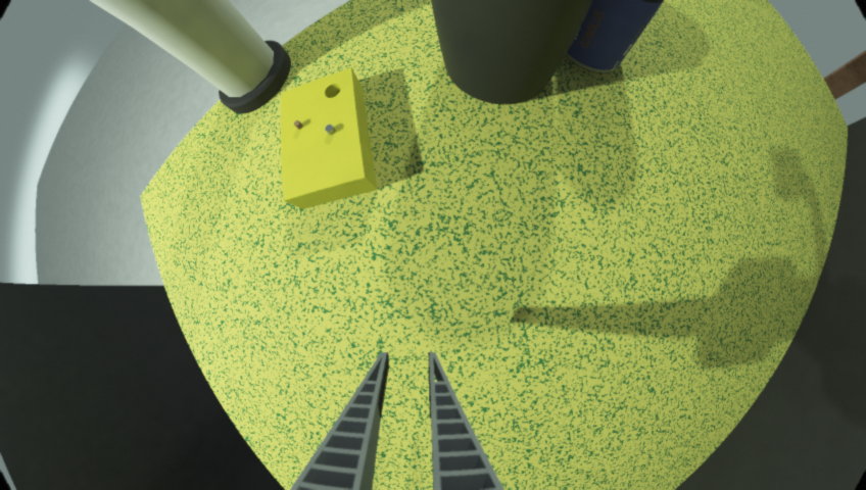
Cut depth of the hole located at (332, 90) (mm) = 11
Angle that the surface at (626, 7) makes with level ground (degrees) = 90
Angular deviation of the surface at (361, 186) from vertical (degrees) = 0
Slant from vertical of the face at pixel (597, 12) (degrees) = 0
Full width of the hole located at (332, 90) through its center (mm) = 15
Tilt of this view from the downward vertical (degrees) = 7
